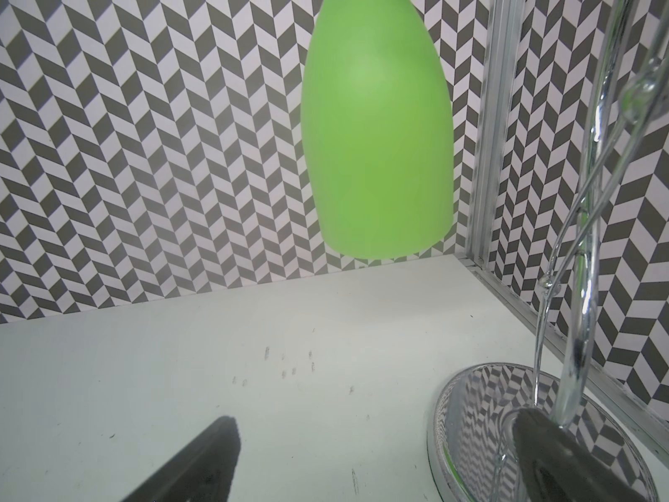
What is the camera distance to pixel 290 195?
464 mm

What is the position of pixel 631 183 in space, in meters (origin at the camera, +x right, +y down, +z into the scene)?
(0.302, -0.064, 0.275)

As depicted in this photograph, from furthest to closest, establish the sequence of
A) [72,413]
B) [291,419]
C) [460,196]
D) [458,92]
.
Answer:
[460,196] → [458,92] → [72,413] → [291,419]

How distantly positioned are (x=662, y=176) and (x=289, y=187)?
0.430 meters

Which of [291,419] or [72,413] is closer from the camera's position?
[291,419]

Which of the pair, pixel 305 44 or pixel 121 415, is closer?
pixel 121 415

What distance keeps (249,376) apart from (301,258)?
0.233 m

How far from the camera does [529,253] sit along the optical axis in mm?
423

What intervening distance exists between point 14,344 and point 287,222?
1.281 feet

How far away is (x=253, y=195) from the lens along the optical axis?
1.496 ft

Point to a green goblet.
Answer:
[375, 130]

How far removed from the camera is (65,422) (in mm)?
276

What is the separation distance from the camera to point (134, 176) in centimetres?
42.1

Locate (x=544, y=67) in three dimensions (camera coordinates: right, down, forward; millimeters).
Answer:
(275, -224, 361)

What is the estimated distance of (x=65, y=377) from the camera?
0.324m

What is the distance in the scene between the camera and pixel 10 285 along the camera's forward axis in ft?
1.481

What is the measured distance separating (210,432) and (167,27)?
0.445m

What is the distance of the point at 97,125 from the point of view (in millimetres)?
390
